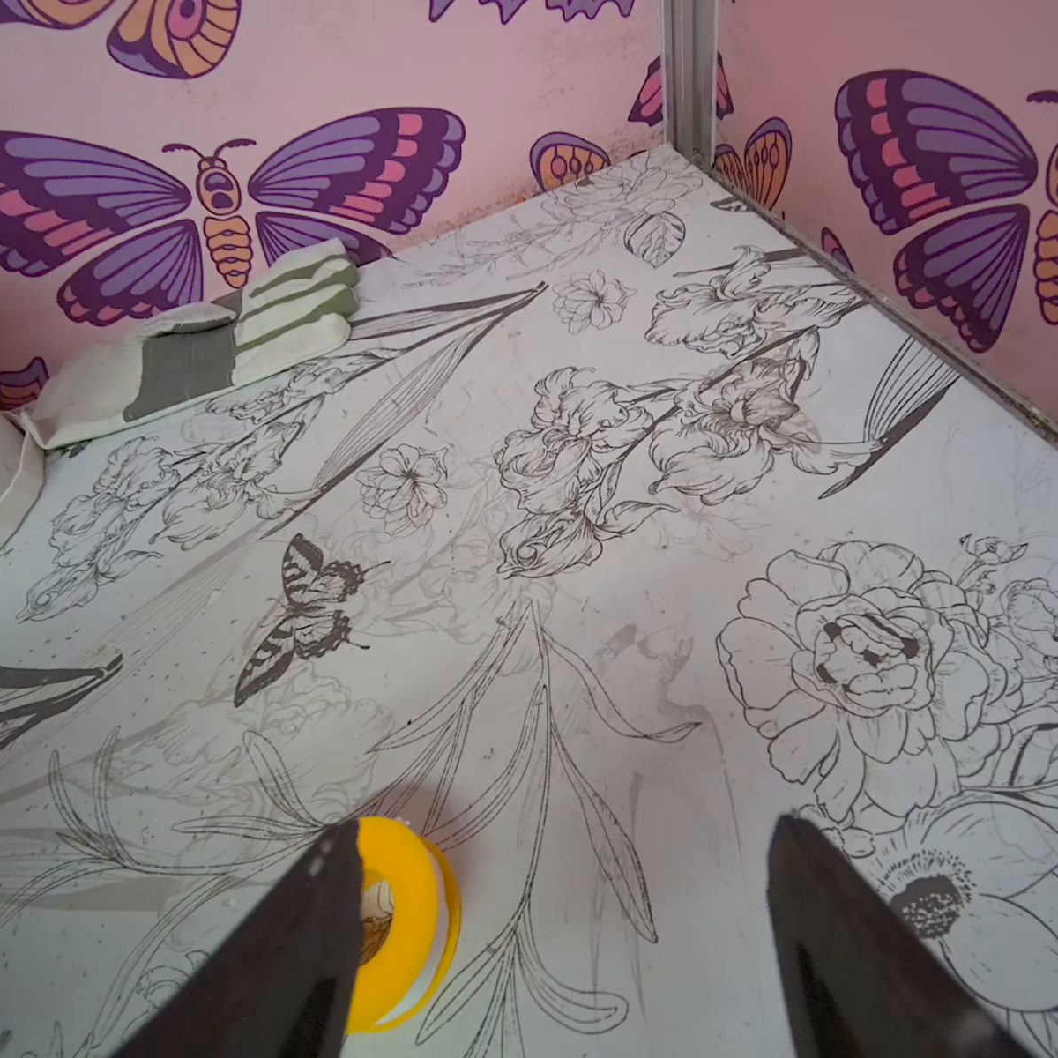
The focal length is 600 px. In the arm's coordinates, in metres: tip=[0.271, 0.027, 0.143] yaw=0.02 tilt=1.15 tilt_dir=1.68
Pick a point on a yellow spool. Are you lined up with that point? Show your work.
Yellow spool: at (400, 979)
Where the gripper would land if lowered vertically: (646, 949)
Offset right in the image: about -0.075 m
Offset up in the image: about -0.008 m
Image right, in the arm's axes = (cos(yaw), sin(yaw)) = (cos(0.02), sin(0.02)) = (1.000, 0.020)
Image up, in the arm's axes = (-sin(yaw), cos(yaw)) = (-0.020, 1.000)
Move = offset right * image right + offset up * image up = -0.075 * (1.000, 0.020) + (-0.008) * (-0.020, 1.000) = (-0.075, -0.009) m
Goal = tip + move = (0.271, 0.027) + (-0.075, -0.009) = (0.196, 0.018) m
Distance to move = sqrt((-0.075)^2 + (-0.009)^2) = 0.076 m
Lined up (within 0.02 m)? 0.076 >= 0.02, so no
